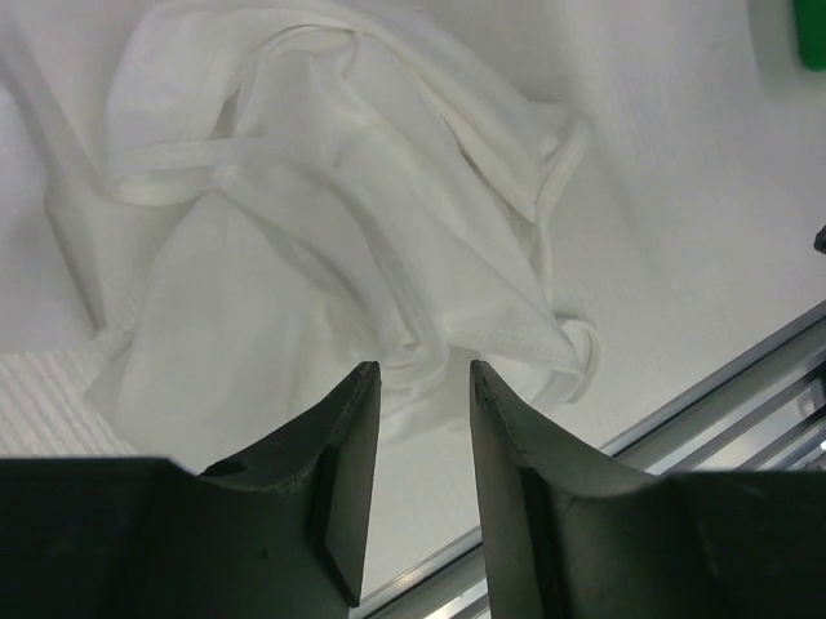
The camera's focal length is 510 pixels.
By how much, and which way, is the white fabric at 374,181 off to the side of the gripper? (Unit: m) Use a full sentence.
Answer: The left/right displacement of the white fabric at 374,181 relative to the tool tip is 0.016 meters to the left.
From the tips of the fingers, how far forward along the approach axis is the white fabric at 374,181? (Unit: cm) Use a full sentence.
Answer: To be level with the white fabric at 374,181, the gripper must still advance 5.7 centimeters.
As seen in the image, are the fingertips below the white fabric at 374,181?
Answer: Yes.
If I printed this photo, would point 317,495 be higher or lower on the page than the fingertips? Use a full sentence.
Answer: Point 317,495 is lower in the photo.
